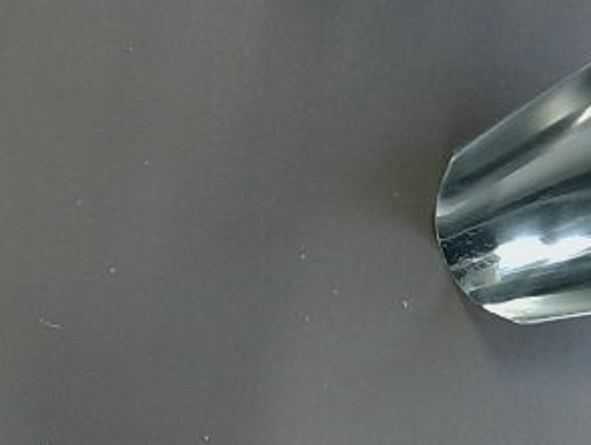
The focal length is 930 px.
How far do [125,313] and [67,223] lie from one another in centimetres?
4.3

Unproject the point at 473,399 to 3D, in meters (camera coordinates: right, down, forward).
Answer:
(0.068, 0.067, 0.350)

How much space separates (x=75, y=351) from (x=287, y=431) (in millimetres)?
88

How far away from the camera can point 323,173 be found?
36.4 centimetres

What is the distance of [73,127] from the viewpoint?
14.54 inches

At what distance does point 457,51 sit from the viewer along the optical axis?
0.370 meters

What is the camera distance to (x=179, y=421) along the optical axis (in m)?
0.351

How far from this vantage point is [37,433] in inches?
13.83

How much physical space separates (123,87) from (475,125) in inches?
5.47

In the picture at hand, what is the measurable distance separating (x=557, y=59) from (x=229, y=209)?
140 millimetres

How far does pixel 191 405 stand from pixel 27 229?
0.095 metres

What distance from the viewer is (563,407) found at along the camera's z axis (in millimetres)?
349

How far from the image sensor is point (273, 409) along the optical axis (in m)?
0.351

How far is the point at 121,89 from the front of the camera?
0.371 meters

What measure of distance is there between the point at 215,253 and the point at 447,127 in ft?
0.336

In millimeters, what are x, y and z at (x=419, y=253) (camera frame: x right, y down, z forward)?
(48, 12, 359)

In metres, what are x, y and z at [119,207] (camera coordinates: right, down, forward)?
(-0.069, -0.006, 0.364)

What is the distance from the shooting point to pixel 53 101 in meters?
0.371
